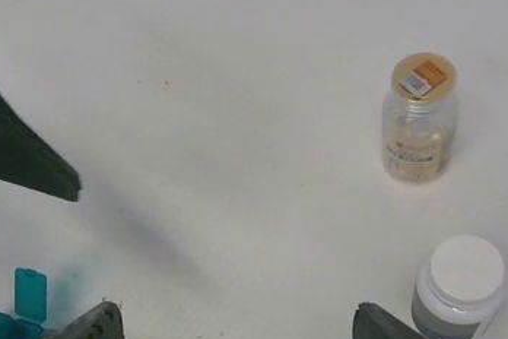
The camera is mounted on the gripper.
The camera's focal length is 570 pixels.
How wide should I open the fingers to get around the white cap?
3.9 centimetres wide.
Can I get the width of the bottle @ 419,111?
Roughly 4.7 centimetres.
